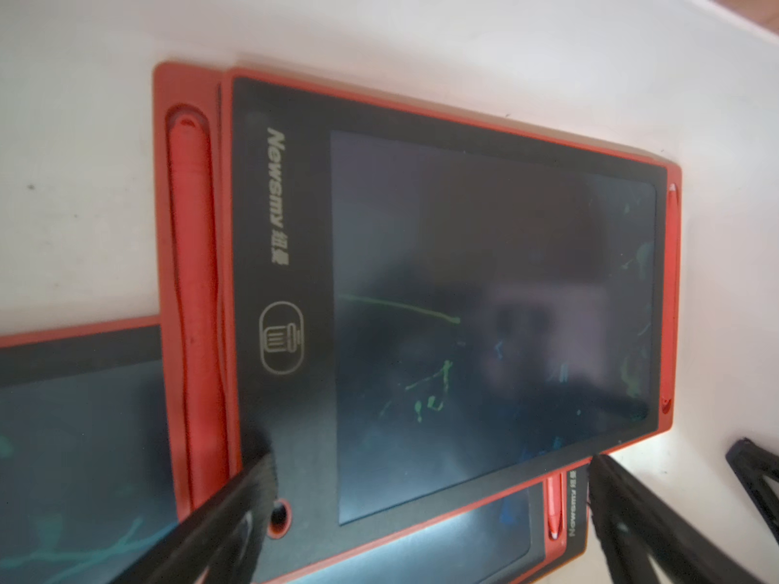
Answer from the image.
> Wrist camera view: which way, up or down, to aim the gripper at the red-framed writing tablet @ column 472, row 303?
Up.
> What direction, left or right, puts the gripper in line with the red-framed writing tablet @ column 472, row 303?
Right.
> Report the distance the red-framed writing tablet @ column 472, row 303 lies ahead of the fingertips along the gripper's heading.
4.9 cm.
